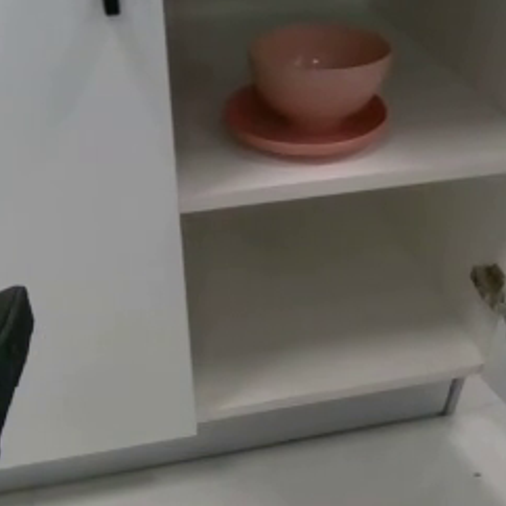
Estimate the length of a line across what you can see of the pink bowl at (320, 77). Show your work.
True size ≈ 12.5 cm
Opposite edges: (254, 77), (385, 77)
Size in pixels = 385 − 254 = 131 px
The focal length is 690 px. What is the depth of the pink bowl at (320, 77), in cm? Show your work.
Distance from the camera = focal length × true size ÷ size in pixels = 690 × 12.5 ÷ 131 = 65.8 cm
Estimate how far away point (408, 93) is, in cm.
75.4
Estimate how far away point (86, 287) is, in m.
0.613
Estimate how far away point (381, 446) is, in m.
0.884
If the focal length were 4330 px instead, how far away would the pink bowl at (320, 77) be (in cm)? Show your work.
Distance from the camera = focal length × true size ÷ size in pixels = 4330 × 12.5 ÷ 131 = 413.2 cm
